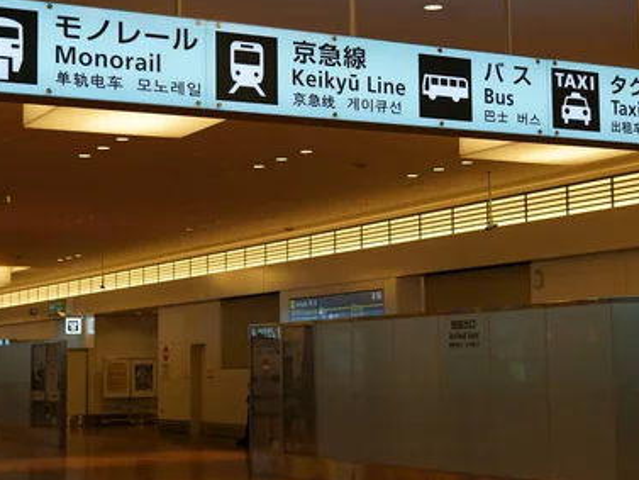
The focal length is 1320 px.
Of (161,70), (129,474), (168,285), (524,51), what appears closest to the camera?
(161,70)

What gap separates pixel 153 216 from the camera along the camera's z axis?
87.2 feet

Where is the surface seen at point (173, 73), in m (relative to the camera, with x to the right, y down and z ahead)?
(-0.84, -0.95, 7.56)

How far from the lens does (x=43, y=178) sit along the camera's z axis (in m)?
20.9

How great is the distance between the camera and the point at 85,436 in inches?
1297

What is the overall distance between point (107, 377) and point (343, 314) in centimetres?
1486

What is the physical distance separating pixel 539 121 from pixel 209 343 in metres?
24.0

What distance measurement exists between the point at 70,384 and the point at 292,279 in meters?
13.5

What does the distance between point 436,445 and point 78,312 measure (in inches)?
997

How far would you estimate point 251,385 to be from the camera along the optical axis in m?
20.4

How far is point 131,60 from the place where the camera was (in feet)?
24.3

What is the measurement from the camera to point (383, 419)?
1675cm

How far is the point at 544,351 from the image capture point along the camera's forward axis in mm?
14066

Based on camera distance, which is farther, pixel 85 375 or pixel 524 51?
pixel 85 375

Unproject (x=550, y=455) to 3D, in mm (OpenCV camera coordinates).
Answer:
(2417, 2258, 13784)

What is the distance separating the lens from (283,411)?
19194mm

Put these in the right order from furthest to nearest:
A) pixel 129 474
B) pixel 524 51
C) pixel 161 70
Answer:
pixel 129 474
pixel 524 51
pixel 161 70

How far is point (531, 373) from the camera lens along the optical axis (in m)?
14.2

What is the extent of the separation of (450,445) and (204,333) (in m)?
17.5

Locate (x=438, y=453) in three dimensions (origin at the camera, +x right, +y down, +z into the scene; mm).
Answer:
(1402, 2522, 15566)

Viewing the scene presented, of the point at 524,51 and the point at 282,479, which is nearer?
the point at 524,51

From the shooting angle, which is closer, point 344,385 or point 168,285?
point 344,385

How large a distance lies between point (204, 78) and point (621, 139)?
9.96 feet
